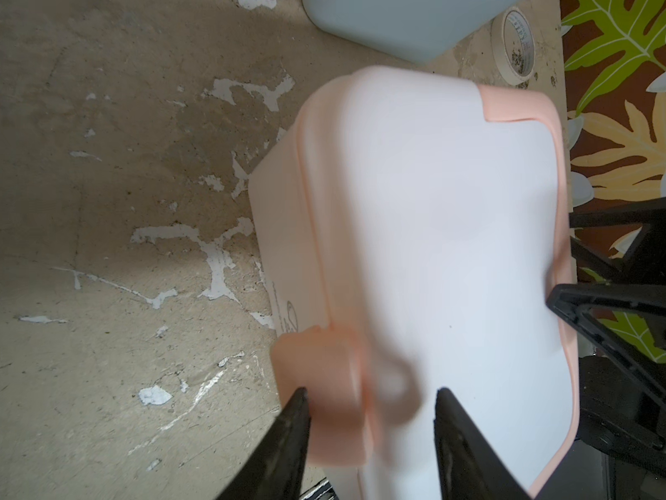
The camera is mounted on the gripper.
### what's the in-plane offset to the peach latch at <318, 380> from the tool tip's line
left by 1.8 cm, then up by 1.0 cm

### How far off is the peach latch at <318, 380> from whoever took this picture?
A: 9.2 cm
B: 16.5 cm
A

